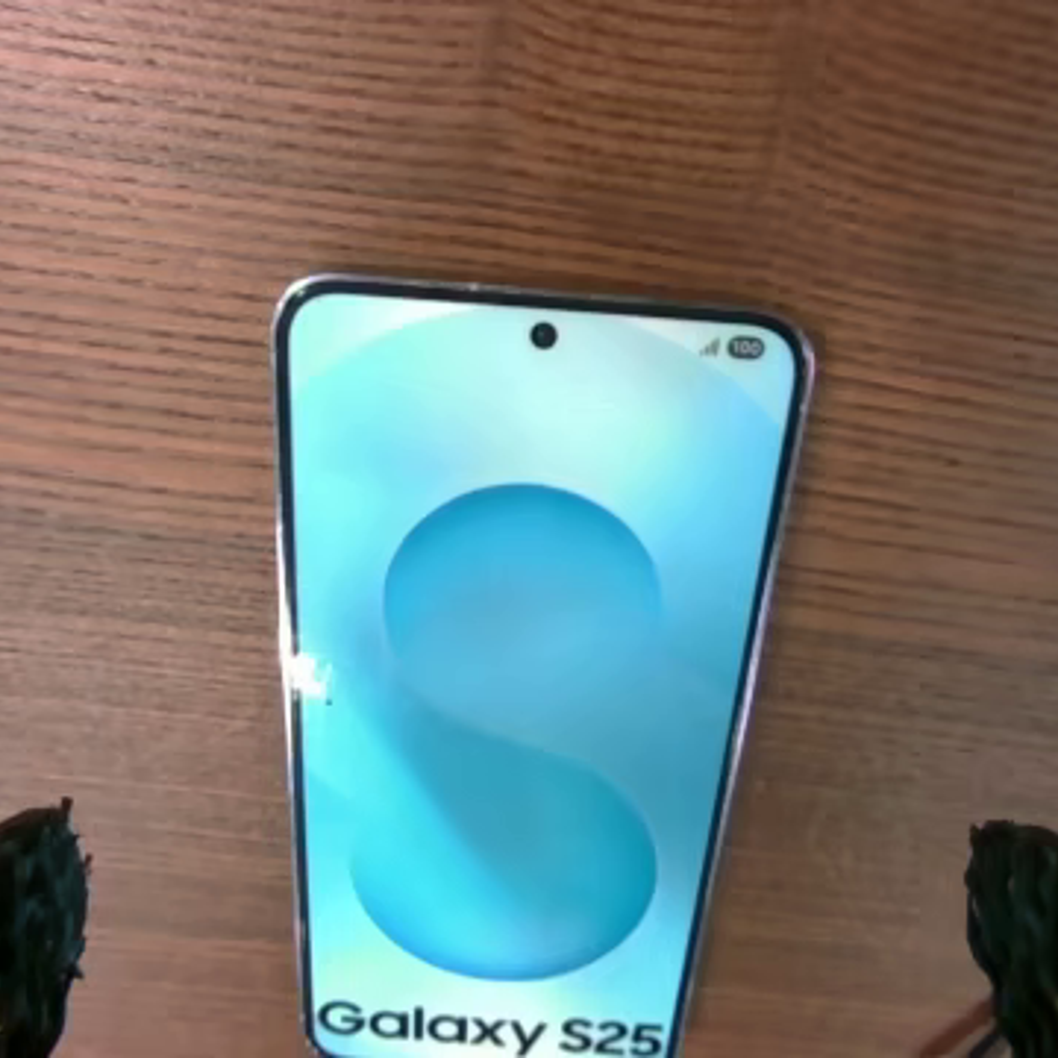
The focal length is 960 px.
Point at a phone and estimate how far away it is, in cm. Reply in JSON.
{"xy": [539, 439], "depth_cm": 12.9}
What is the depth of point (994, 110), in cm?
11.9
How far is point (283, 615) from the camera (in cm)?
14.5
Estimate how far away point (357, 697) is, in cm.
14.7
